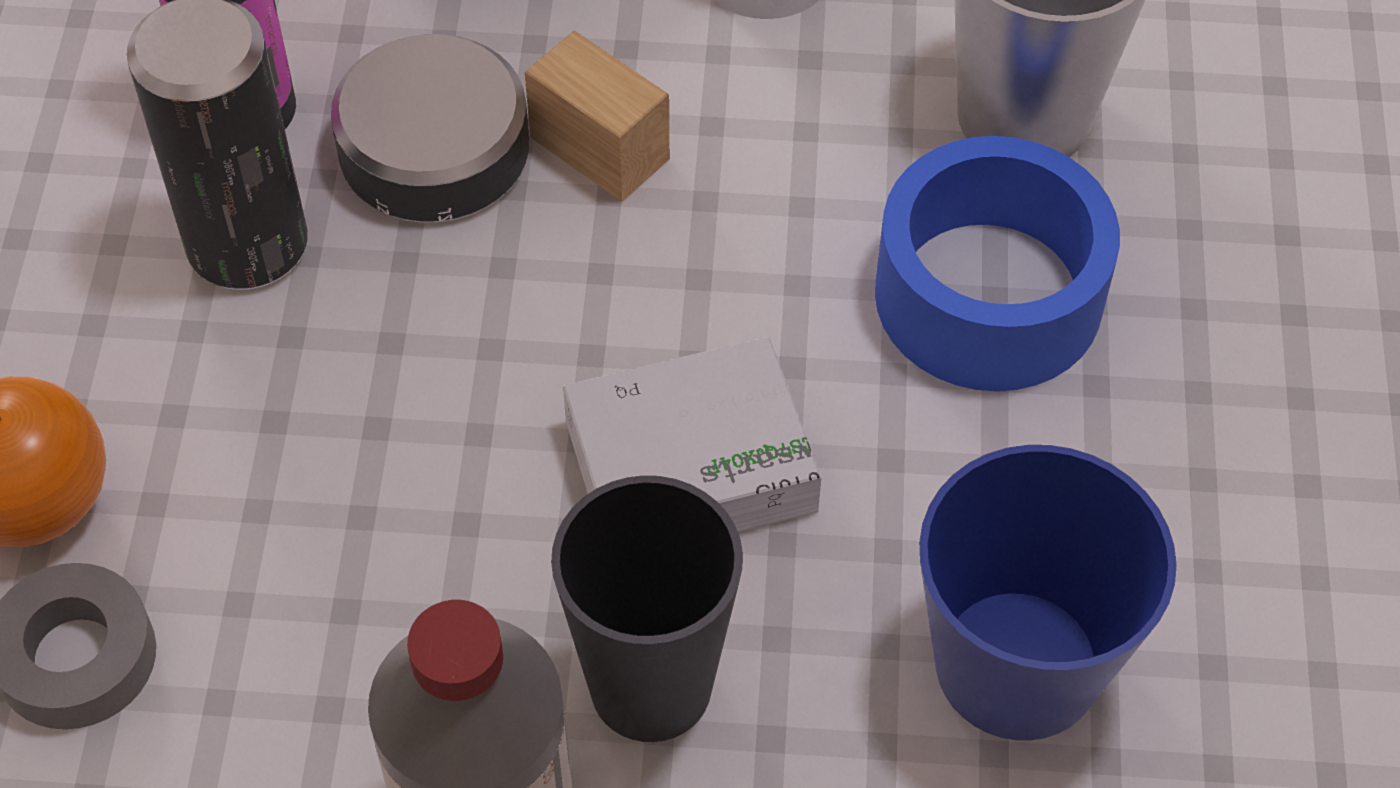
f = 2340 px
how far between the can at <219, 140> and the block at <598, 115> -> Around 168 millimeters
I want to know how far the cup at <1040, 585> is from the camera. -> Around 919 millimeters
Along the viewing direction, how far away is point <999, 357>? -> Around 960 millimeters
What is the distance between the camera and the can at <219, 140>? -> Around 919 millimeters
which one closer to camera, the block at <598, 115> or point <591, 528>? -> Point <591, 528>
